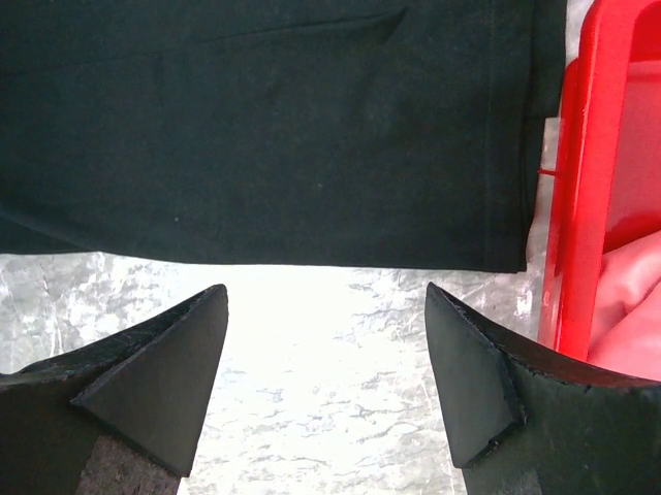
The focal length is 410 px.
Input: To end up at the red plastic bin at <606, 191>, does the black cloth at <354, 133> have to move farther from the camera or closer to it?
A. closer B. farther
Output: A
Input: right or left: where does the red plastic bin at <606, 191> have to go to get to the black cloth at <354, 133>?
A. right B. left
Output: B
